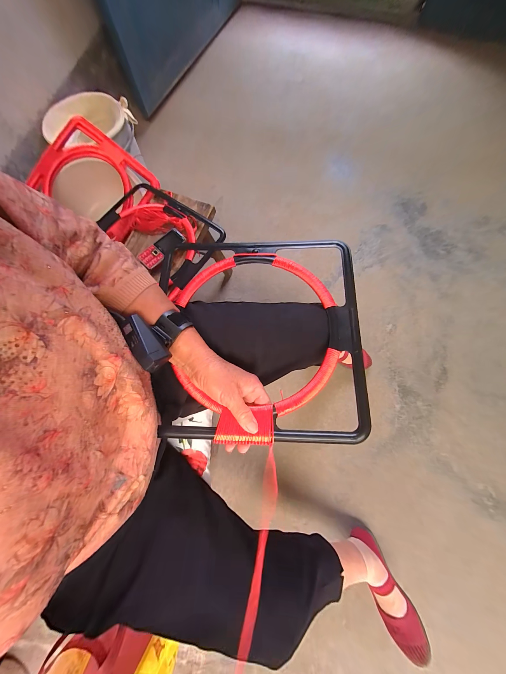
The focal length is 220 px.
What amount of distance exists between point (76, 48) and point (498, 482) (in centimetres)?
229.6

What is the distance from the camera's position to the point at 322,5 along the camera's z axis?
5.031ft

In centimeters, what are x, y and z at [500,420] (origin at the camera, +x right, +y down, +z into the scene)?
(88.8, 29.9, 77.8)

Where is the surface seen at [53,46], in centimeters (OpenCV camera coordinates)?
(-76.5, -111.1, 82.9)

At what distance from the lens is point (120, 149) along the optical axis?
0.680 metres

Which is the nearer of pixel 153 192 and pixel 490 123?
pixel 153 192

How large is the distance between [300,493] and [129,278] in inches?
31.45

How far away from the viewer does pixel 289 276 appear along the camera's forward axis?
91.9cm

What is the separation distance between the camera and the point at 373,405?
31.30 inches

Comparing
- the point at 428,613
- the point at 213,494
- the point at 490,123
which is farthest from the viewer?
the point at 490,123

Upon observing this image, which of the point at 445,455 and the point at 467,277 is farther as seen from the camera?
the point at 467,277

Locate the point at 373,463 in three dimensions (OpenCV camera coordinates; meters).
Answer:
(0.417, 0.438, 0.748)

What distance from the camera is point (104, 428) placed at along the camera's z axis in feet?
0.725

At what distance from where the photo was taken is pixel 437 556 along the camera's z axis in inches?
26.31

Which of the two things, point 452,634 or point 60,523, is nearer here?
point 60,523

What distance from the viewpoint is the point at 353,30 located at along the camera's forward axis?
1.423m

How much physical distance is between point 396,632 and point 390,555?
0.159 metres

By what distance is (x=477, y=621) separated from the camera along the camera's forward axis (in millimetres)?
633

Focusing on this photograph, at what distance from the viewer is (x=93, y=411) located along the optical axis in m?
0.207

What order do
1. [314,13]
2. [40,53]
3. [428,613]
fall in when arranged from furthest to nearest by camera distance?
[314,13], [40,53], [428,613]

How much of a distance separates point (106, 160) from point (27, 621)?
983mm

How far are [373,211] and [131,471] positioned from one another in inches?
50.76

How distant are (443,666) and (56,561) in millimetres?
1121
